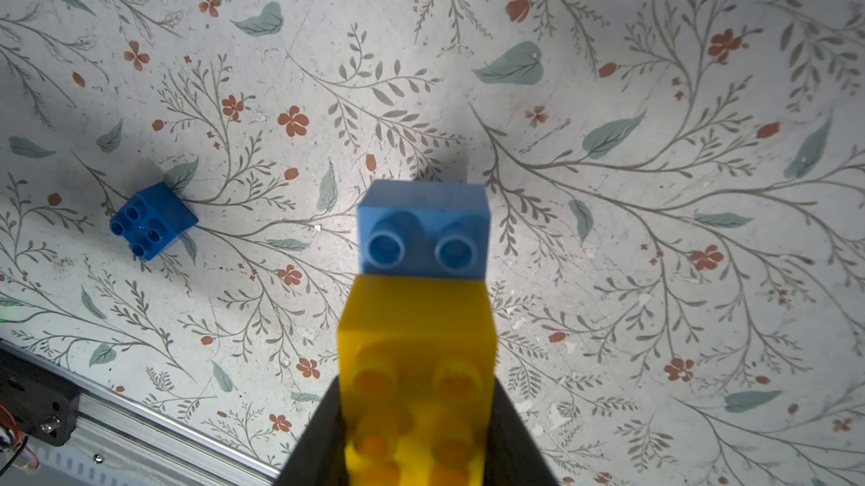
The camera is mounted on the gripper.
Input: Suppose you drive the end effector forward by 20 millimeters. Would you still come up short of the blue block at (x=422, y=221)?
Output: Nope
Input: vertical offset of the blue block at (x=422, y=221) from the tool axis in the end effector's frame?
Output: Up by 46 millimeters
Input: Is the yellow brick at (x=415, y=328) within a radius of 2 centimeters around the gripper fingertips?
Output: Nope
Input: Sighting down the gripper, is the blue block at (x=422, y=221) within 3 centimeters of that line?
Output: Nope
